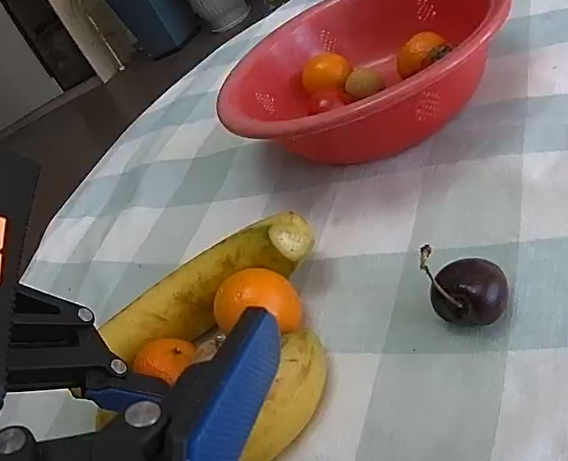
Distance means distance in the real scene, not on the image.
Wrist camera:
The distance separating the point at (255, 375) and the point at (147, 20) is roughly 2.654 metres.
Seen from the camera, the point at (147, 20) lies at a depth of 2.411 metres.
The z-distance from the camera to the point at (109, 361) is 0.202 metres.
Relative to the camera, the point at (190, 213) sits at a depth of 0.358 metres.
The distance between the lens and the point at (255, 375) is 0.107 metres.
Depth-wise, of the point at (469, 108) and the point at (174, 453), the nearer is the point at (174, 453).
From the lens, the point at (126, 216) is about 0.411 metres away.
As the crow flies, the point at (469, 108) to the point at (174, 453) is 0.253 metres.
